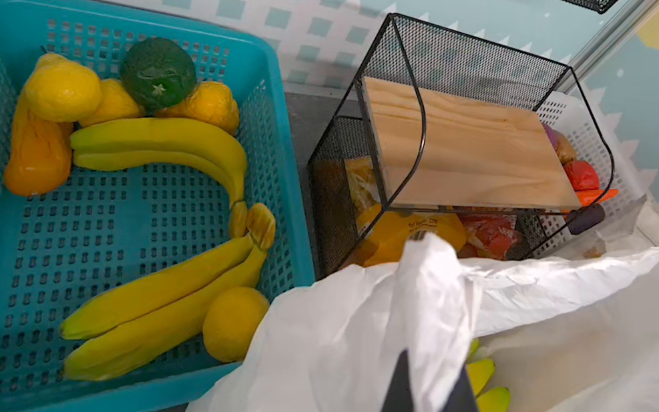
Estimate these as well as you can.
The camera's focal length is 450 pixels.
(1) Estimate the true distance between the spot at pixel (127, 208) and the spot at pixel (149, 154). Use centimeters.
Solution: 5.3 cm
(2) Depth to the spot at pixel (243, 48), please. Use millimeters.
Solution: 542 mm
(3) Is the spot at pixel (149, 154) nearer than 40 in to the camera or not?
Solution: yep
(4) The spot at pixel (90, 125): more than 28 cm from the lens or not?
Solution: yep
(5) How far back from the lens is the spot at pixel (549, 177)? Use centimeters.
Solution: 53.8 cm
